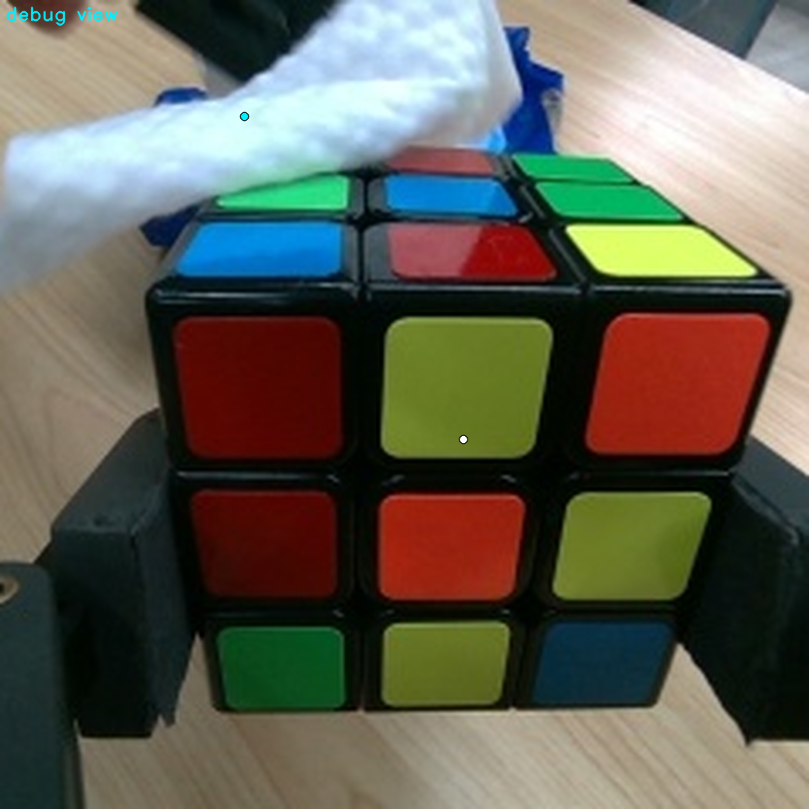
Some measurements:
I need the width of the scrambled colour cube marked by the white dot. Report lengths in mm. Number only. 58
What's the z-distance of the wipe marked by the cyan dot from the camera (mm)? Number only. 111
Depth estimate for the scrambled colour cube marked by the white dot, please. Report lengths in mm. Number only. 73
